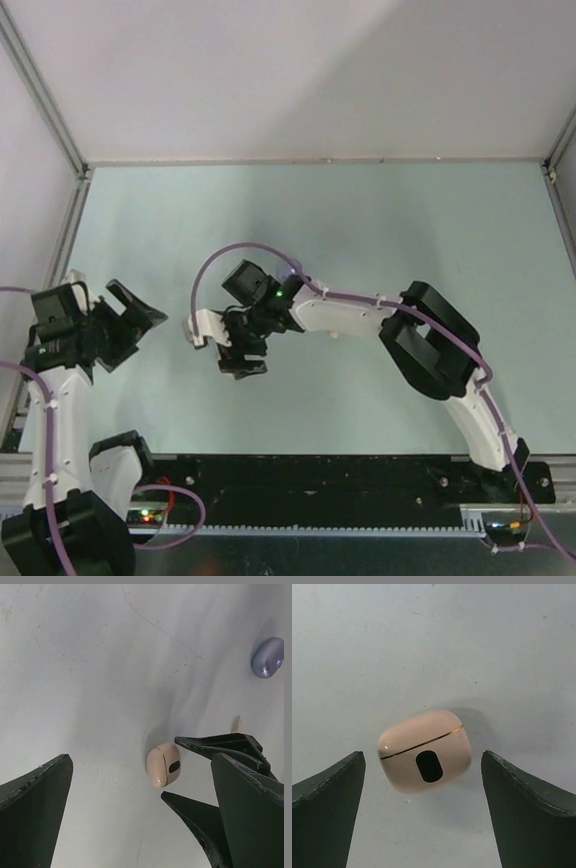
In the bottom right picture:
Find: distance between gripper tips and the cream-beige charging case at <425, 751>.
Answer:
0.9 centimeters away.
